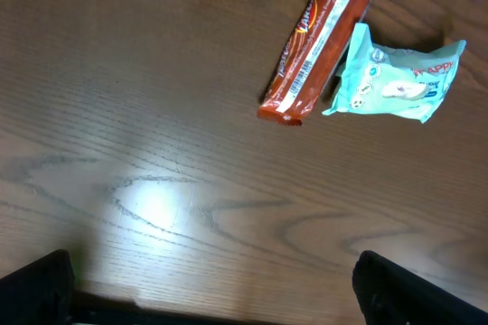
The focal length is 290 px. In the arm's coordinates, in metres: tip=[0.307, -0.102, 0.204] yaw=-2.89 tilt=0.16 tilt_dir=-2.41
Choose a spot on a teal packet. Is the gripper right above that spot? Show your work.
Teal packet: at (396, 80)
Where the gripper would land: (180, 117)
Gap right in the picture ≈ 0.190 m
Gap up in the picture ≈ 0.040 m
Picture right, in the arm's axes = (cos(yaw), sin(yaw)) = (cos(-2.89), sin(-2.89)) = (-0.969, -0.249)
Picture up, in the arm's axes = (-sin(yaw), cos(yaw)) = (0.249, -0.969)
Move = gap right * picture right + gap up * picture up = 0.190 * (-0.969, -0.249) + 0.040 * (0.249, -0.969) = (-0.174, -0.086) m
New position = tip + move = (0.307, -0.102) + (-0.174, -0.086) = (0.133, -0.188) m
Distance to move = sqrt((-0.174)^2 + (-0.086)^2) = 0.194 m
Lined up (within 0.02 m)? 0.194 >= 0.02, so no
